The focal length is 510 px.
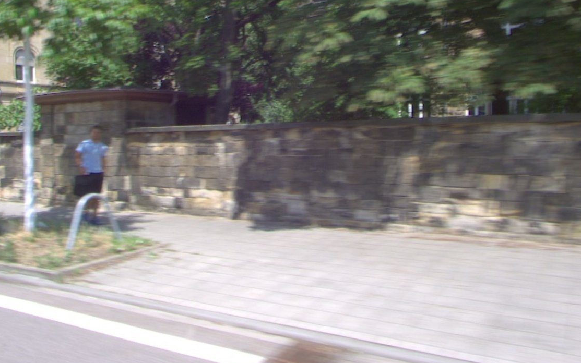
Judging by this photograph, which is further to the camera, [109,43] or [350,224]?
[350,224]

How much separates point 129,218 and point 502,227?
6763mm

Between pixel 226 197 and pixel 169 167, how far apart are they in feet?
5.11

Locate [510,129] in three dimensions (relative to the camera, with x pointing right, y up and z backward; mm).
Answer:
(3092, 721, -7367)

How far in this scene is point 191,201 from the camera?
33.7 ft

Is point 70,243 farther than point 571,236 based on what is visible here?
No

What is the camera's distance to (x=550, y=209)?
7.20m

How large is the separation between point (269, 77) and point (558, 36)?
19442 millimetres

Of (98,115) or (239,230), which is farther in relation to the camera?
(98,115)

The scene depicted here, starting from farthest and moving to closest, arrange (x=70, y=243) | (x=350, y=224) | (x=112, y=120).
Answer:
(x=112, y=120) > (x=350, y=224) > (x=70, y=243)

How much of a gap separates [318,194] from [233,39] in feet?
17.3

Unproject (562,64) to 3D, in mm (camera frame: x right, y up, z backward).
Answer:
(3576, 1491, -6849)

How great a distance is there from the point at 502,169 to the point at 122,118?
763cm

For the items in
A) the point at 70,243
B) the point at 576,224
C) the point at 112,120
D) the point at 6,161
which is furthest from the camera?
the point at 6,161

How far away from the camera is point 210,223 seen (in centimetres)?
936

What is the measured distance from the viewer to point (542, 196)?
23.8 ft

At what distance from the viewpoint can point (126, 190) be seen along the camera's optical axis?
36.3ft

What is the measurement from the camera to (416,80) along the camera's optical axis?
27.4 ft

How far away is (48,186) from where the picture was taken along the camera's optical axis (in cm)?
1234

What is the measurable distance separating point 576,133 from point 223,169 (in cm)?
582

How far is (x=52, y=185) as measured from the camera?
12.2 m

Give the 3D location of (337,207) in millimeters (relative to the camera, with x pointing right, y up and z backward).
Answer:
(777, -413, -8710)

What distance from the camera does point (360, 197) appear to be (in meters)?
8.50
